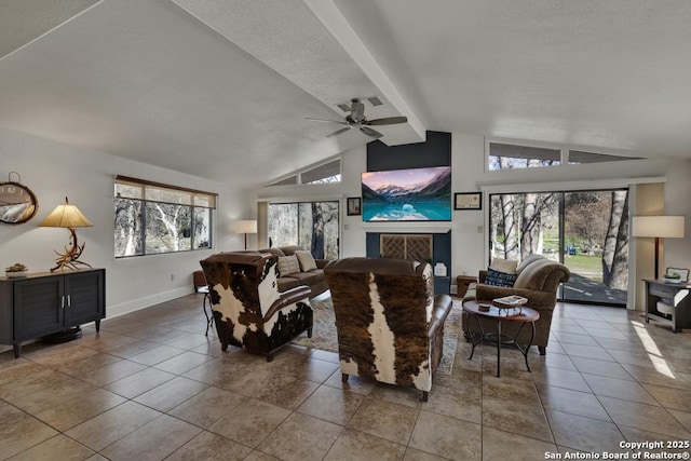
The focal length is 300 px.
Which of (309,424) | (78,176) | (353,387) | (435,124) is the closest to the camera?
(309,424)

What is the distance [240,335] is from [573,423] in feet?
9.79

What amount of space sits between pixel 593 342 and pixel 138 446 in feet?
15.1

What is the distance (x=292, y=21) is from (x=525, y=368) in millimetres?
3695

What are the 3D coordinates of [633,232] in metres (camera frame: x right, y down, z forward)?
(4.48, 0.03, 4.72)

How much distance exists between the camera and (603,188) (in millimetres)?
5148

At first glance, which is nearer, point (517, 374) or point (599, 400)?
point (599, 400)

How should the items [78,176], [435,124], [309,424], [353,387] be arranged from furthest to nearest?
[435,124], [78,176], [353,387], [309,424]

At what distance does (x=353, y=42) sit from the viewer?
2.78m

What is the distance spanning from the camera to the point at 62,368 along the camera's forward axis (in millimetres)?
3016

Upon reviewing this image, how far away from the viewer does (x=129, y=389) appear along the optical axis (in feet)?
8.67

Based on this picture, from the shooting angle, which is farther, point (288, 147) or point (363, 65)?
point (288, 147)

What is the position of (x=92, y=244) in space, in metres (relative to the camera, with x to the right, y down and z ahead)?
(-3.77, 0.21, 4.52)

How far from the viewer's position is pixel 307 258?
20.3 feet

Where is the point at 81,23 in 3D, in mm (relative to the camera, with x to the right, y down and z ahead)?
(-2048, -1608, 2355)

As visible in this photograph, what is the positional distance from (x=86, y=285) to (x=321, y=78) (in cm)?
389

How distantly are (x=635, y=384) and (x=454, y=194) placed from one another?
13.7ft

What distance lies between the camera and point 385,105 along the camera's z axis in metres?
4.02

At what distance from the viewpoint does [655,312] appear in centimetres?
442

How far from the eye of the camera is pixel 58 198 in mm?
4090

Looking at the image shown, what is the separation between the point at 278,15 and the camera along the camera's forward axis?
2.20 m

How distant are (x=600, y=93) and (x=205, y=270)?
446 cm

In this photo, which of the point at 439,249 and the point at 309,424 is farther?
the point at 439,249
